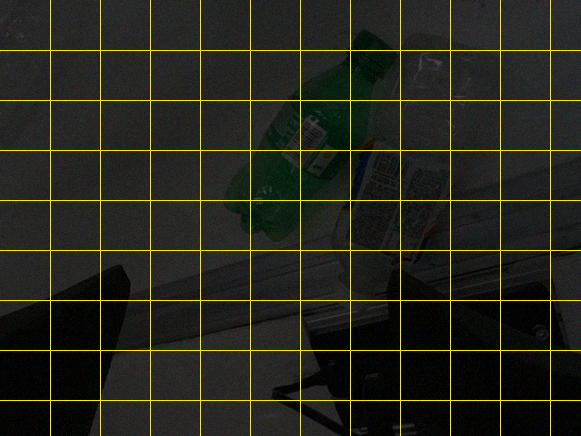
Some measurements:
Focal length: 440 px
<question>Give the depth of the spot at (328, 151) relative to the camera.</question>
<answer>29.3 cm</answer>
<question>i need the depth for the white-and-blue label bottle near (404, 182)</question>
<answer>28.1 cm</answer>
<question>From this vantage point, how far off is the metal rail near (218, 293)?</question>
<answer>41.9 cm</answer>
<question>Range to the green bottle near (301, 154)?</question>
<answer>29.4 cm</answer>
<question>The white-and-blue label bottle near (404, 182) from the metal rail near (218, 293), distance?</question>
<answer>21.9 cm</answer>
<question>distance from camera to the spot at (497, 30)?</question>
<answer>30.1 cm</answer>
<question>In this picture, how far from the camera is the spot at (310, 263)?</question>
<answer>39.1 cm</answer>
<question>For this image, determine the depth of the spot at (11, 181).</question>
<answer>43.1 cm</answer>
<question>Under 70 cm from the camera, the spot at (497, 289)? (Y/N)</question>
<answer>Y</answer>
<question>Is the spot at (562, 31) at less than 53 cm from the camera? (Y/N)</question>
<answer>Y</answer>
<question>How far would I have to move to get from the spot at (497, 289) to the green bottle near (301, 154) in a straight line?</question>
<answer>19.9 cm</answer>
